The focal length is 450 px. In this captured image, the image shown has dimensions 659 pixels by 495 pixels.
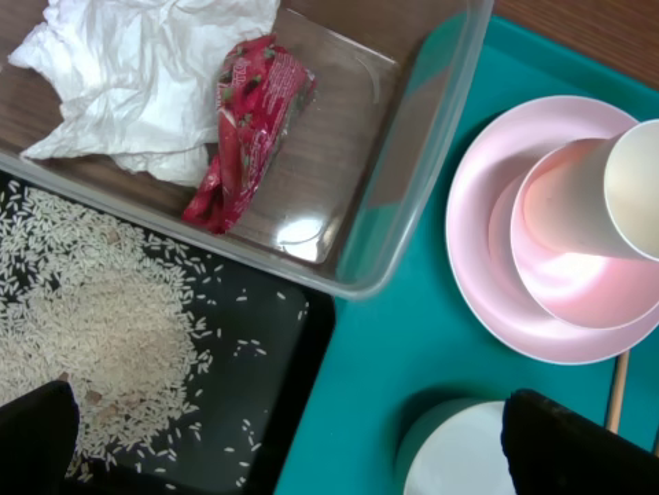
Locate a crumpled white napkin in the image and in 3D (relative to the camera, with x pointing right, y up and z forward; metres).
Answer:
[147, 83], at (-0.107, 0.097, 0.254)

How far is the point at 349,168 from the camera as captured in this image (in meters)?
0.315

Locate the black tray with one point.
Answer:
(278,343)

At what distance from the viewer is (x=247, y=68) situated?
0.258 meters

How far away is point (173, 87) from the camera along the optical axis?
10.20 inches

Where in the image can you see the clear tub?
(401, 206)

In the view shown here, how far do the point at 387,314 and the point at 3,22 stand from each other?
0.318 meters

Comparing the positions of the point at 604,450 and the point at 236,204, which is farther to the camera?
the point at 236,204

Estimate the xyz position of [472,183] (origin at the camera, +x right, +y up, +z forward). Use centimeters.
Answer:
(10.0, 4.5, 32.4)

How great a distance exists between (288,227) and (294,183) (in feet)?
0.100

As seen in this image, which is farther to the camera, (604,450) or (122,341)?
(122,341)

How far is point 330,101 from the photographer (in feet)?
1.025

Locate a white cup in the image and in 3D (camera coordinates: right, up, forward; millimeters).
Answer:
(641,193), at (184, 32, 278)

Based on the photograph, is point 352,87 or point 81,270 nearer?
point 81,270

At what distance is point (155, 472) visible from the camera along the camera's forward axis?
11.11 inches

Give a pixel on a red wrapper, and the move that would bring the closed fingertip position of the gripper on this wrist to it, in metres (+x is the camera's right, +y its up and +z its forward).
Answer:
[251,131], offset (-0.034, 0.098, 0.150)

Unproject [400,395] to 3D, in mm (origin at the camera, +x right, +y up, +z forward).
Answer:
(49, -103, 316)

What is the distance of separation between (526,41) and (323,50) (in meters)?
0.150

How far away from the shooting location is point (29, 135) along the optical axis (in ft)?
0.889

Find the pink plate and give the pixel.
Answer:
(497, 261)

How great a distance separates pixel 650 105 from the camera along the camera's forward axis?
36.1cm

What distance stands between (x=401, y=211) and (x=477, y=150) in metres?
0.132

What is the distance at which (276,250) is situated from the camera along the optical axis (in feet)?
0.993
